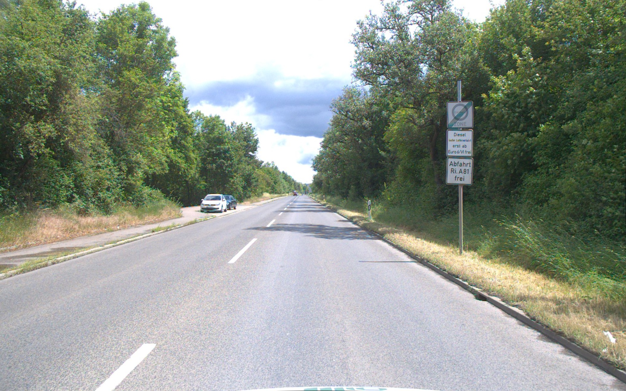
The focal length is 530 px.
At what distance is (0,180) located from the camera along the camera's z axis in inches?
719

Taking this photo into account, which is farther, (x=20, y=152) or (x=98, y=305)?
(x=20, y=152)

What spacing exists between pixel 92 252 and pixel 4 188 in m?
5.75

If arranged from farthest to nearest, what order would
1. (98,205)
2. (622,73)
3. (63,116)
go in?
(98,205) → (63,116) → (622,73)

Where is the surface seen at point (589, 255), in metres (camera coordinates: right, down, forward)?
(4.86, 1.08, 9.42)

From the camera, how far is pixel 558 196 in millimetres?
13688

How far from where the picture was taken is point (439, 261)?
1086 cm

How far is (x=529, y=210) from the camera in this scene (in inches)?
596

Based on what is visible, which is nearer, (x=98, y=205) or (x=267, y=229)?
(x=267, y=229)

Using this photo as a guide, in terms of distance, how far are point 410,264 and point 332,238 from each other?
6506mm

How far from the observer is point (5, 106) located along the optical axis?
17.9 m

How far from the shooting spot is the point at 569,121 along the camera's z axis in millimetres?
15588

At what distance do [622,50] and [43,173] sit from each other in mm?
19359

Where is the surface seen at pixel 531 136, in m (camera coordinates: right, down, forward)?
(6.52, -1.62, 16.10)

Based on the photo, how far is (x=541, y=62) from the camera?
15.1 meters

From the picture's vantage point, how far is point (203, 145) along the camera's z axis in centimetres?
7573

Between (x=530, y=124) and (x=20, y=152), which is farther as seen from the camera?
(x=20, y=152)

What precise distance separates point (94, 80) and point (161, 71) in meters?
9.42

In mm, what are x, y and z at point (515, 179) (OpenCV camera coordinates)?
(6750, -439, 18031)

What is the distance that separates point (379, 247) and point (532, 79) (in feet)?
21.8

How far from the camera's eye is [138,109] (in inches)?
1278

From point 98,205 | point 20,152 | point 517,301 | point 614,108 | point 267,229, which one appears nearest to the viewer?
point 517,301

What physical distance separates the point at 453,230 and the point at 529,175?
3.74 metres
